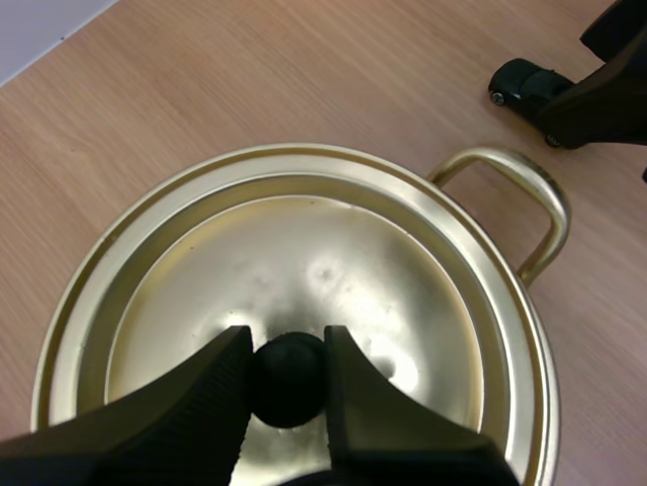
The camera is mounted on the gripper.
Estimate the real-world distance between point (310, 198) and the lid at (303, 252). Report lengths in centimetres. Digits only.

2.2

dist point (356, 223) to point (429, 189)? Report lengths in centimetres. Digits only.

3.1

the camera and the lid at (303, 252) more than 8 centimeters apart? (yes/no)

yes

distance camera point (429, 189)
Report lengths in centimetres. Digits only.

15.4

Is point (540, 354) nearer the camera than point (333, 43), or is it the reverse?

point (540, 354)

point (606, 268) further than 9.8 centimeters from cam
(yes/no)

yes

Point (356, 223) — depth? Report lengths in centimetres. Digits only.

15.8

